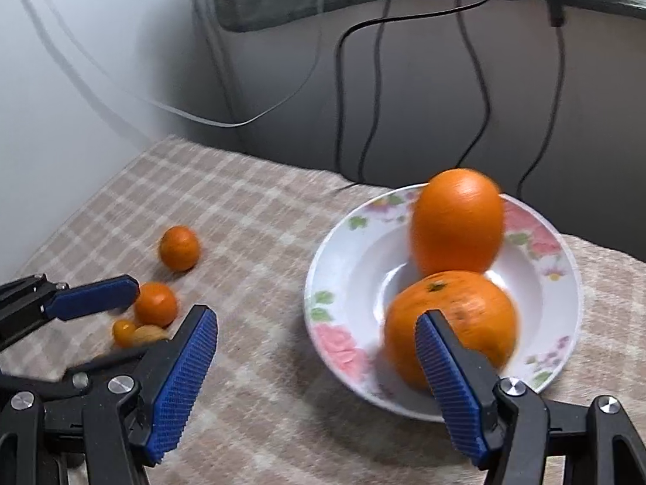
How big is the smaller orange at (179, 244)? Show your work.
Real span ~ 3.9 cm
Edge pixels: (179, 226), (179, 272)
Span in the image = 272 - 226 = 46 px
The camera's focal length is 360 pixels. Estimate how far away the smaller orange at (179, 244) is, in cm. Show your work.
Distance = focal length * real span / span in the image = 360 * 3.9 / 46 = 30.5 cm
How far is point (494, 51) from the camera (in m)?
0.30
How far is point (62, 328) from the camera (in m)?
0.27
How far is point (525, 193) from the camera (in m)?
0.38
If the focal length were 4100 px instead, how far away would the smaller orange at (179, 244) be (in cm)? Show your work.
Distance = focal length * real span / span in the image = 4100 * 3.9 / 46 = 347.6 cm
